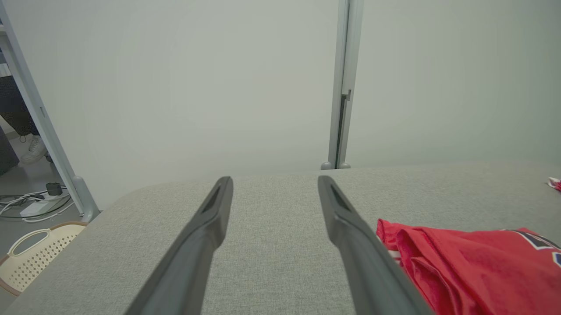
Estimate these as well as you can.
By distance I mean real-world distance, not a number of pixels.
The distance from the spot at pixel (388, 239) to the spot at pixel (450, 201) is 18.6 cm.
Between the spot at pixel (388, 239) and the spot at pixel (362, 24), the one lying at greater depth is the spot at pixel (362, 24).
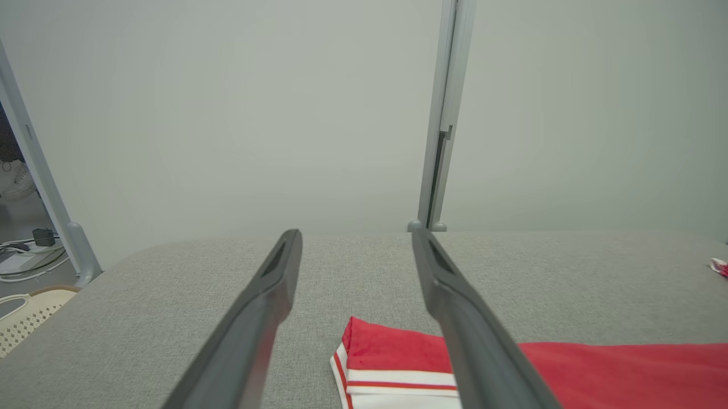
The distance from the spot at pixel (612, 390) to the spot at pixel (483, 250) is 22.8 cm.
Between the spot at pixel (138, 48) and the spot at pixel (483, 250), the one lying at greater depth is the spot at pixel (138, 48).
